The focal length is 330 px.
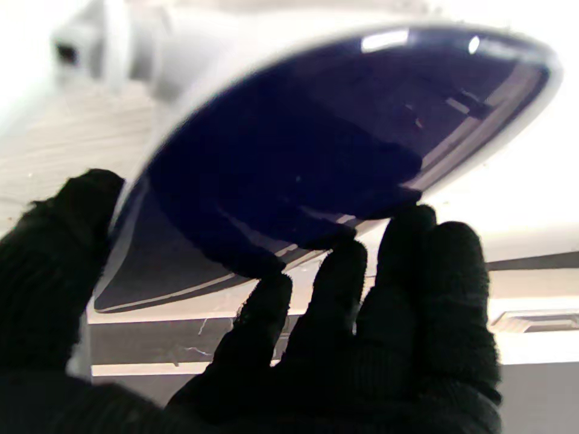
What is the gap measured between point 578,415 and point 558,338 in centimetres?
7.6

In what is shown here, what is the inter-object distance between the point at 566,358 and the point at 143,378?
1.574 ft

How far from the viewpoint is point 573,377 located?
38.1cm

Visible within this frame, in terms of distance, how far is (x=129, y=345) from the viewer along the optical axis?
0.39m

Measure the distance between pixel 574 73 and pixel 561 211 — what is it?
0.588 feet

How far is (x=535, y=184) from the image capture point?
0.690 feet

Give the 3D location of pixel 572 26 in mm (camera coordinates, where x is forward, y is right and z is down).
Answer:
(103, 81, -55)

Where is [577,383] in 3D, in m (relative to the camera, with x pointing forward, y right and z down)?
(0.378, 0.306, 0.179)

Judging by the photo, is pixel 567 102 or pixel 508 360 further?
pixel 508 360

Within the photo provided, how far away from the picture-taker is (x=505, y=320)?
39.9 centimetres

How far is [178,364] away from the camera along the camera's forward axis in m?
0.39

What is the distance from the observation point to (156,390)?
37.5 centimetres

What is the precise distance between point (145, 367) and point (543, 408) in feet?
1.45

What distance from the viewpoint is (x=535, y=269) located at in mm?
425

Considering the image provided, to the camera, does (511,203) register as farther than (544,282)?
No

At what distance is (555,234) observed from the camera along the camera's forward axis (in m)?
0.32

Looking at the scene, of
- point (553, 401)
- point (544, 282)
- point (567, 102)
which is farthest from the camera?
point (544, 282)
